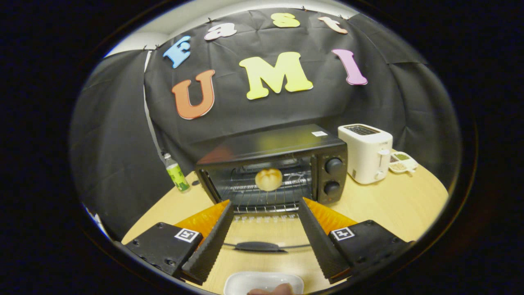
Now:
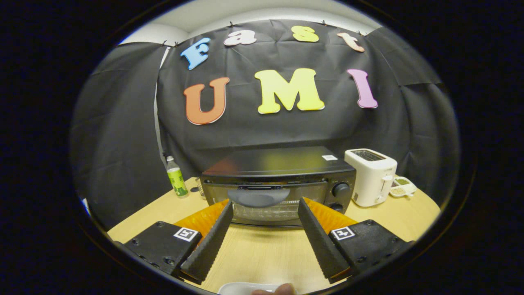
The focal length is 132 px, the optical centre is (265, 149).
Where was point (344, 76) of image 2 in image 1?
[329, 56]
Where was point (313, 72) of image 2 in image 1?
[298, 54]
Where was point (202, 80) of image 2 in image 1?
[187, 76]
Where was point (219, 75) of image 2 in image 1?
[204, 69]
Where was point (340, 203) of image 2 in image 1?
[336, 181]
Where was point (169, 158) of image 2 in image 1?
[167, 155]
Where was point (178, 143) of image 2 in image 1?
[174, 140]
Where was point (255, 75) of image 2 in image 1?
[240, 64]
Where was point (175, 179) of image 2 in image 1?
[175, 175]
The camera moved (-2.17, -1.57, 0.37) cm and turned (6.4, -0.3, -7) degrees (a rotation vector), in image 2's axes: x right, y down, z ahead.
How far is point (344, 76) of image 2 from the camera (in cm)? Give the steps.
Same point in image 1: (329, 56)
Lens distortion: too large to triangulate
Depth by eye: about 55.3 cm
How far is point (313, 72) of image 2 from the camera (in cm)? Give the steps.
Same point in image 1: (298, 54)
Lens distortion: too large to triangulate
Depth by eye: about 59.0 cm
